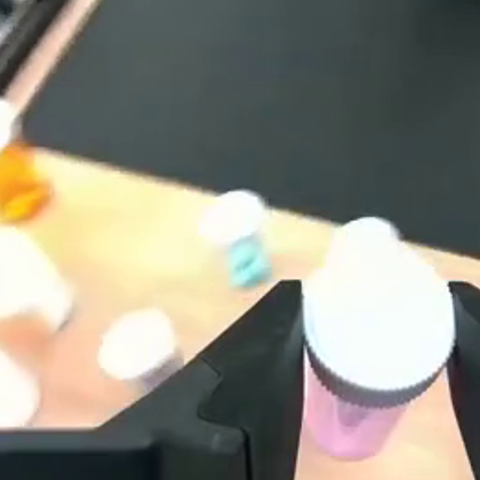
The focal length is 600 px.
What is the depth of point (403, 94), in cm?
45.8
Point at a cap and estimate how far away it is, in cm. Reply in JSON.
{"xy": [236, 214], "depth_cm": 28.2}
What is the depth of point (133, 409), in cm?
6.2
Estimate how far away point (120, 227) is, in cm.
34.3
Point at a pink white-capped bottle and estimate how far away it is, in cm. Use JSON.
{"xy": [379, 309], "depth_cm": 8.8}
